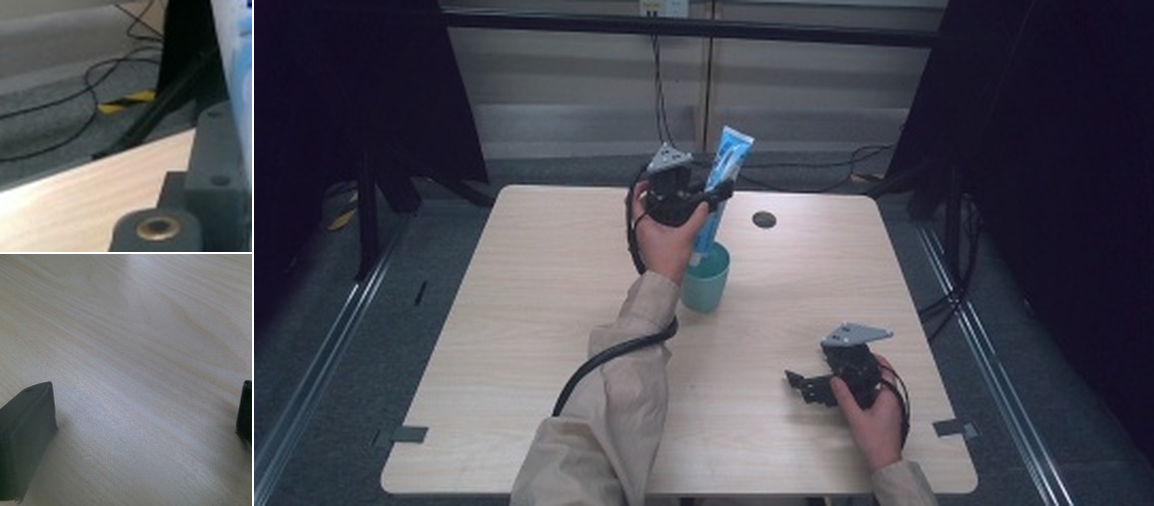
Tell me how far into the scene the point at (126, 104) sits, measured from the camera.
That's 1.82 m.
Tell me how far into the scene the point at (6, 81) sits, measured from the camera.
That's 1.83 m.
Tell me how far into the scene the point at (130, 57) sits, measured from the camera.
That's 2.08 m.
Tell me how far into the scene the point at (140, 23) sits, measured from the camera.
That's 2.35 m.
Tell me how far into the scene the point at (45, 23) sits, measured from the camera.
That's 2.21 m.
